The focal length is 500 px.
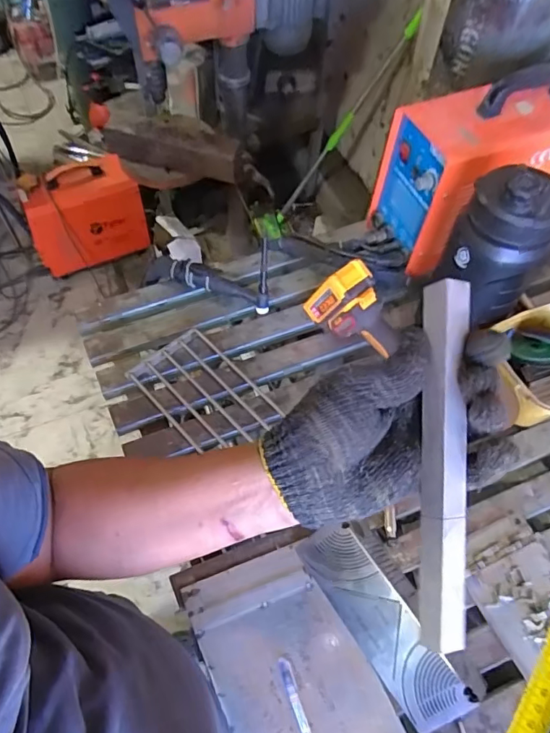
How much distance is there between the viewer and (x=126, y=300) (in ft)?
3.126

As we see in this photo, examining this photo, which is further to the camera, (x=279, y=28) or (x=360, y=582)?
(x=279, y=28)

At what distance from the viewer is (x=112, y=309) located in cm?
92.5

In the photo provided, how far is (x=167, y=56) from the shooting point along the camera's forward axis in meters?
1.457

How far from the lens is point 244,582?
65.0 centimetres

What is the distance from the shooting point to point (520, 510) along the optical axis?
74.1 cm

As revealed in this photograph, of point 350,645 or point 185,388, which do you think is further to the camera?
point 185,388

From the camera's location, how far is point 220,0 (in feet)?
4.566

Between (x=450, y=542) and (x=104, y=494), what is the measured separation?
0.864ft

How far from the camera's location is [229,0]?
139.5 cm

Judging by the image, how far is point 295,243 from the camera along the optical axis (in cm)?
102.7

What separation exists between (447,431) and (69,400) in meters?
1.664

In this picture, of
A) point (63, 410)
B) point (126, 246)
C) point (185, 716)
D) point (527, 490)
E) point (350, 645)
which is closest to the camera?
point (185, 716)

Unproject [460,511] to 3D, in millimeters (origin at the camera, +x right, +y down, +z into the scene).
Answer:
(119, 95, 316)

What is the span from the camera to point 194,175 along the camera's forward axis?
1631mm

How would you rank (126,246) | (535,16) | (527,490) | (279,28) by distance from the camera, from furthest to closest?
1. (126,246)
2. (279,28)
3. (535,16)
4. (527,490)

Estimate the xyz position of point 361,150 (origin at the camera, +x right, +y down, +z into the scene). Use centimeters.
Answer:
(33.5, -83.1, 223.3)

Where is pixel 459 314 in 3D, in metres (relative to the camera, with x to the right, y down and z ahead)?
(0.113, -0.028, 0.330)

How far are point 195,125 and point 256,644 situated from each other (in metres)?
1.527

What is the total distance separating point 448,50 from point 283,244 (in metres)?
0.487

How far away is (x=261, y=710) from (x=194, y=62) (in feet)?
6.601

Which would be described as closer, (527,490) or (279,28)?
(527,490)

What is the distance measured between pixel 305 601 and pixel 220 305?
55.9 cm
